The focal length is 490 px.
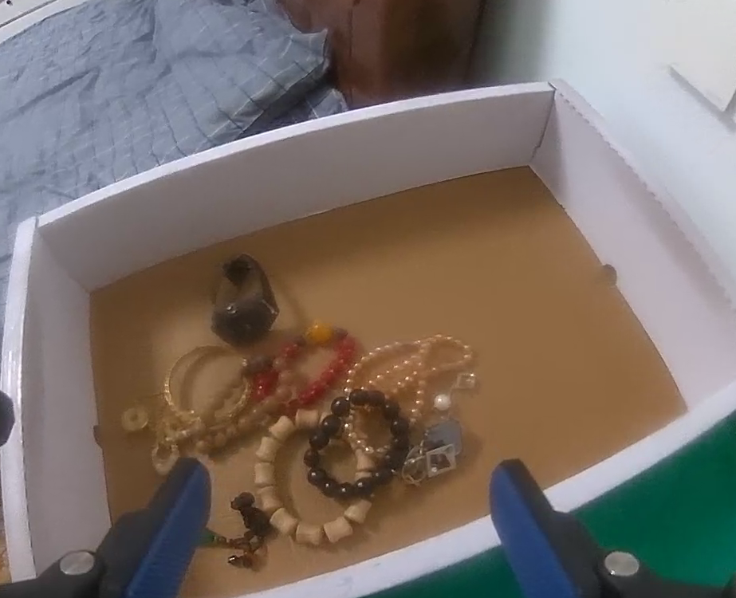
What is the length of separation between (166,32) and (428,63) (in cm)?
94.0

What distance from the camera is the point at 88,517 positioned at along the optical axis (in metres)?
0.259

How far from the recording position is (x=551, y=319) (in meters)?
0.369

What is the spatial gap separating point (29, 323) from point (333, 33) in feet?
2.194

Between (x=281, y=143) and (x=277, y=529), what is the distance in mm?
273

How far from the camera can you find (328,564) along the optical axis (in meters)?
0.275

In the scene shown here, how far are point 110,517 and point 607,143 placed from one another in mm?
474

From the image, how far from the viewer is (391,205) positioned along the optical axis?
434mm

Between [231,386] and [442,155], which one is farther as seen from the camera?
[442,155]

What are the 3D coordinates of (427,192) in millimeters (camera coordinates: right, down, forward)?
(55, -98, 442)

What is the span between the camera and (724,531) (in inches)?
10.53

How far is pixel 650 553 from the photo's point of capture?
267 mm

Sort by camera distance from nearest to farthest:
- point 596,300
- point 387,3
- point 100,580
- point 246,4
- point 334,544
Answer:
point 100,580
point 334,544
point 596,300
point 387,3
point 246,4

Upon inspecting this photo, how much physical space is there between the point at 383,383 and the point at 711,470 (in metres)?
0.271

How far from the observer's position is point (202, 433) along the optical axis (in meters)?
0.318

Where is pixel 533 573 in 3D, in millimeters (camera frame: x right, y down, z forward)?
(35, 56, 86)

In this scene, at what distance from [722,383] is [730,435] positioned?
6.6 centimetres

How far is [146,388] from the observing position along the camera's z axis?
1.120 feet

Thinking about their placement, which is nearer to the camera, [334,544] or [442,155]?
[334,544]

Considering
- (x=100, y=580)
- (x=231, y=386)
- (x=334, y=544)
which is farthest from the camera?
(x=231, y=386)

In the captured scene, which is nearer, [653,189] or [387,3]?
[653,189]

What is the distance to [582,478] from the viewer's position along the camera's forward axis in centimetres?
21.1

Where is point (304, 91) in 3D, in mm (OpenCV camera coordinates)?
(-107, -361, 791)
